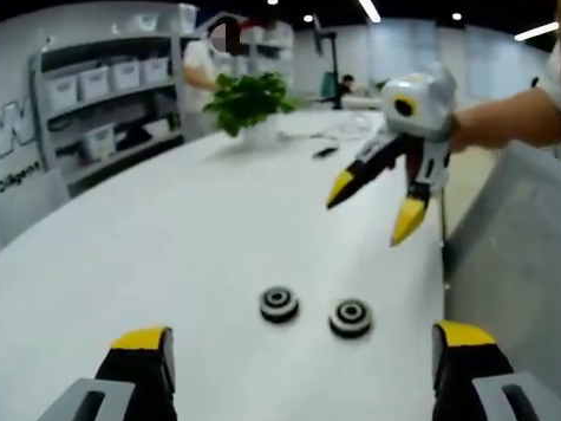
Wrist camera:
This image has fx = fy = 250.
So how far is the spot at pixel x=191, y=415 from the spot at pixel x=385, y=265 (mm)? Roughly is fine. Return JSON. -> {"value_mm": 285}
Need to know the nearer one: the spot at pixel x=304, y=199 or the spot at pixel x=183, y=234. Return JSON. -> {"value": "spot at pixel x=183, y=234"}
How far is the spot at pixel x=441, y=141 from where the picture was taken (mm)? Roughly is fine. Return JSON. -> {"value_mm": 227}
what is distance of the spot at pixel x=385, y=265 to the camera
(in mm) Roughly is fine. Return JSON. -> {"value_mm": 303}
Hey, which is nearer the camera, the spot at pixel x=191, y=415 or the spot at pixel x=392, y=69? Return JSON. -> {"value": "spot at pixel x=191, y=415"}
Tell me how far into the scene the spot at pixel x=176, y=299 sits, measured from the camera. (in mm) Roughly is fine. Return JSON. -> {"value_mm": 292}
how far apart the spot at pixel x=441, y=141 and the spot at pixel x=304, y=199
(in mm) Roughly is fine. Return JSON. -> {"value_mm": 311}
